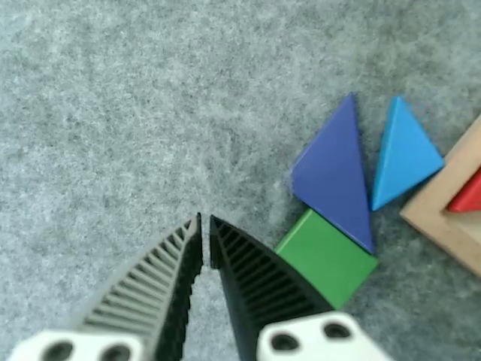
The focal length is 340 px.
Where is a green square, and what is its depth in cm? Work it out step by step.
Pixel: (327, 256)
Edges: (291, 228), (359, 286)
Size in pixels = √((359 − 291)² + (286 − 228)²) = 89 px
Real size ≈ 3.5 cm
Depth = focal length × real size / size in pixels = 340 × 3.5 / 89 = 13.4 cm
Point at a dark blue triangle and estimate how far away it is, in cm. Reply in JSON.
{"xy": [334, 181], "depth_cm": 13.8}
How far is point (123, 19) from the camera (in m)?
0.155
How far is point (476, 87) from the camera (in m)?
0.142
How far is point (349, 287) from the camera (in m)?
0.138
